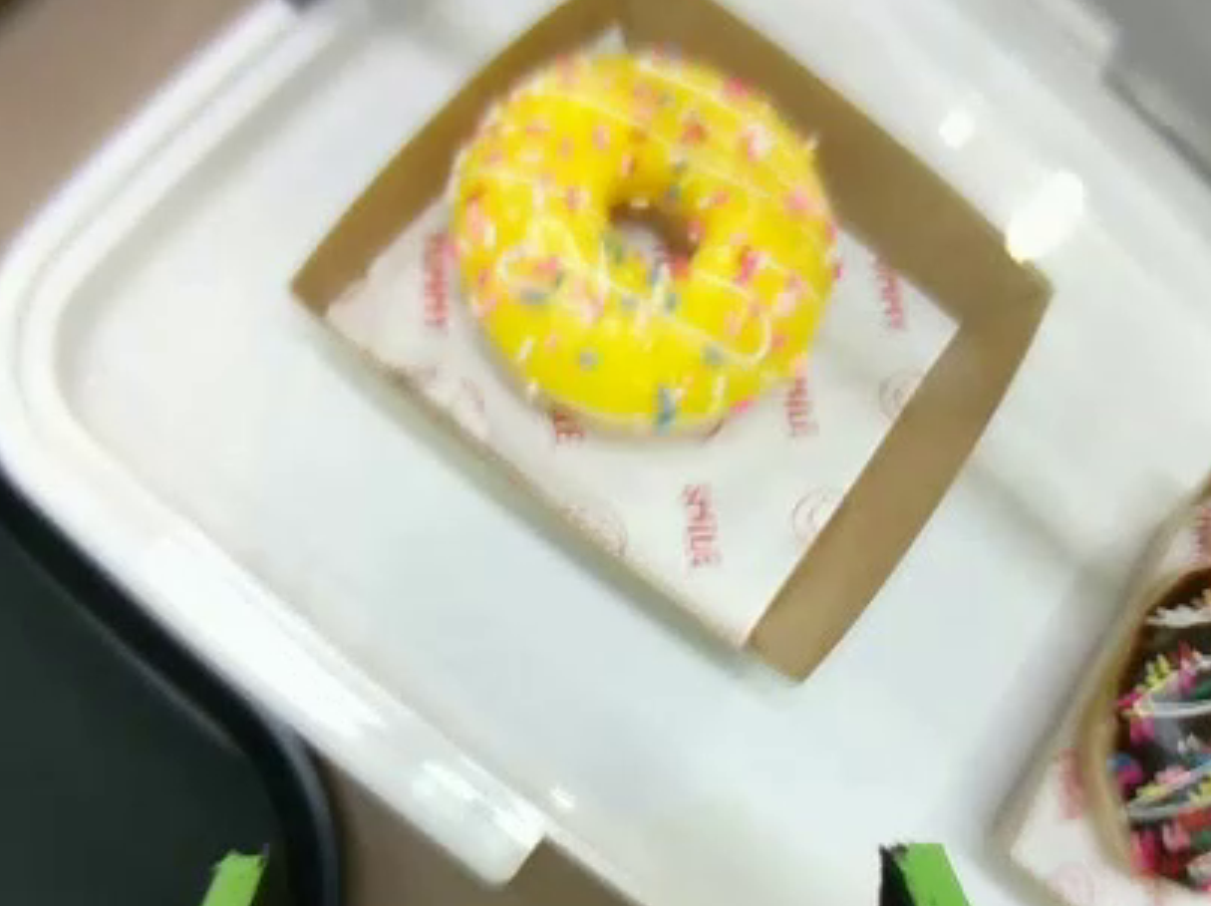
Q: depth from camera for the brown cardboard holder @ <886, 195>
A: About 26.2 cm.
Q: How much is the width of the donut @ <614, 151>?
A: About 8.8 cm.
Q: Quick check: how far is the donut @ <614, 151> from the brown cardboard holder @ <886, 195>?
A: About 7.2 cm.
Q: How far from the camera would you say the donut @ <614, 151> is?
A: About 23.8 cm.
